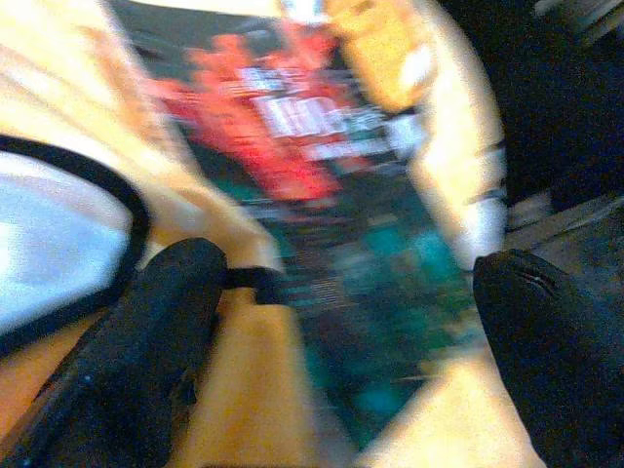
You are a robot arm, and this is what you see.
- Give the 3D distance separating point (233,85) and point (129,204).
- 10.4 centimeters
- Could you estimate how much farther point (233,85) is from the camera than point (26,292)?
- 10.6 centimeters
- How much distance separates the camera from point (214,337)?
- 9.2 centimeters
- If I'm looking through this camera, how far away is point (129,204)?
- 9.8 centimeters
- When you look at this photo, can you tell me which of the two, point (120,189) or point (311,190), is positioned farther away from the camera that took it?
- Point (311,190)
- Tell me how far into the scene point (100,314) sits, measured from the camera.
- 8.7 centimeters
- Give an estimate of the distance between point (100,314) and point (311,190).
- 11.0 centimeters
